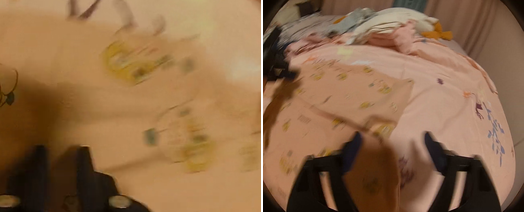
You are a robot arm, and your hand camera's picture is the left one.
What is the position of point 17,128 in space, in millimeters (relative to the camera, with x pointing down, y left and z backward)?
(12, 55, -113)

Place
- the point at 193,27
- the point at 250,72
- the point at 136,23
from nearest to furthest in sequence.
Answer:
the point at 136,23
the point at 193,27
the point at 250,72

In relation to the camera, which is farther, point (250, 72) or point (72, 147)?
point (250, 72)

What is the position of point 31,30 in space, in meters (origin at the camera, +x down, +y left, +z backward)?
(-0.045, 0.058, -0.135)

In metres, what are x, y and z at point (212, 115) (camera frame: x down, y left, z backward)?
(0.008, -0.063, -0.183)

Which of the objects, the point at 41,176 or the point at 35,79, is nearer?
the point at 41,176

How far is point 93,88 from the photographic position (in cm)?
14.3

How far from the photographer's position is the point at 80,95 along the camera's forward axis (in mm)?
137

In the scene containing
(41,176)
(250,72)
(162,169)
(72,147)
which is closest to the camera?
(41,176)

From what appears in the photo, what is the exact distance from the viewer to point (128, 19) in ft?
0.575

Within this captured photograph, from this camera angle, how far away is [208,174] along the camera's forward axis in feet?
0.534

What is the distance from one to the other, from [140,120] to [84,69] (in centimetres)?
4.5

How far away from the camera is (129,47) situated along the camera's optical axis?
0.164 meters

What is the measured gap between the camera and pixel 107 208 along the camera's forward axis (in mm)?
82

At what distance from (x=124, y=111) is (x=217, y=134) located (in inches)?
3.12

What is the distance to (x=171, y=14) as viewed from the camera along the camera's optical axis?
19.8 centimetres

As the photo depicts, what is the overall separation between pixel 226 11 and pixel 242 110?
0.348 feet

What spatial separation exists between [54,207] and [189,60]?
14.1 cm

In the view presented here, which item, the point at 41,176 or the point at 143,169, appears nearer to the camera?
the point at 41,176

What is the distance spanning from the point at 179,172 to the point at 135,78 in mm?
66

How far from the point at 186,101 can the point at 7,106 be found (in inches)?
4.64

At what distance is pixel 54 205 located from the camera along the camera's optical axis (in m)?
0.111

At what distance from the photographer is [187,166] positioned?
15.5 cm
